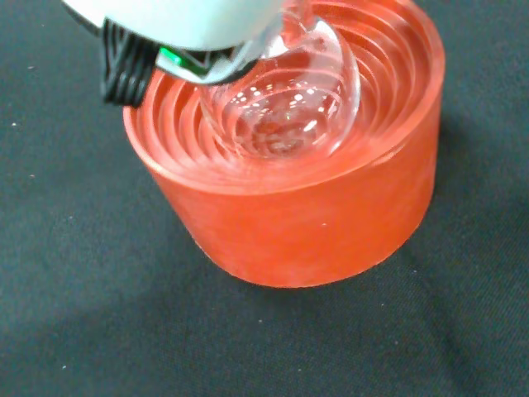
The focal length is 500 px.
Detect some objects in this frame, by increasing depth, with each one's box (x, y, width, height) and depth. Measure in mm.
- red plastic container: [124, 0, 321, 287], 131 mm
- clear glass flask: [199, 0, 161, 159], 146 mm

